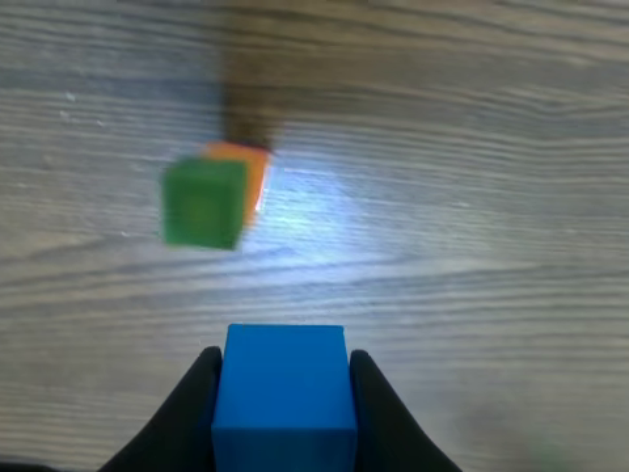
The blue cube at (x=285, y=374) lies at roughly 84 mm from the camera.
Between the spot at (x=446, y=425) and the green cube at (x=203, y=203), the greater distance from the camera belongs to the spot at (x=446, y=425).
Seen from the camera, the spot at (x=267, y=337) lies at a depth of 90 mm.
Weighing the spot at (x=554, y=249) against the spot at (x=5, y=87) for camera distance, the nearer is the spot at (x=5, y=87).
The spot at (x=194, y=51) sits 217 mm from the camera.
